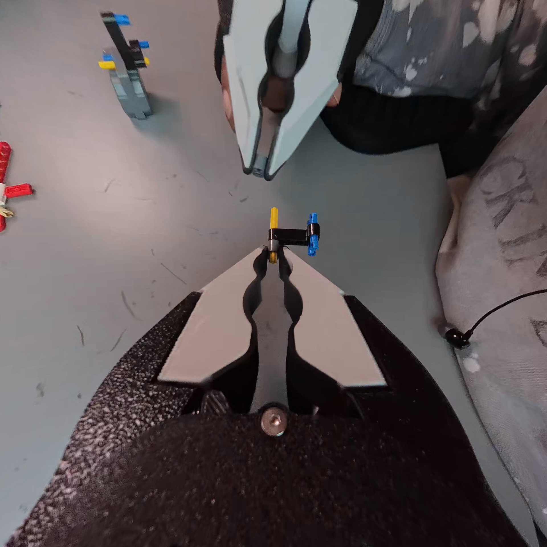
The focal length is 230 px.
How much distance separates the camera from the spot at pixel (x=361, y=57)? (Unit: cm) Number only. 21.8
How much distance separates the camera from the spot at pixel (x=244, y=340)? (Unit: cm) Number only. 7.6
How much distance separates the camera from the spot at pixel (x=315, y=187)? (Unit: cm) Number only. 22.0
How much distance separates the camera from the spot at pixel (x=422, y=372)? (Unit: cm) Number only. 6.6
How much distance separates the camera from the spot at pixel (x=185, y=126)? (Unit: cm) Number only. 22.8
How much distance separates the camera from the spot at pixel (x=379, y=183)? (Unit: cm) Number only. 22.9
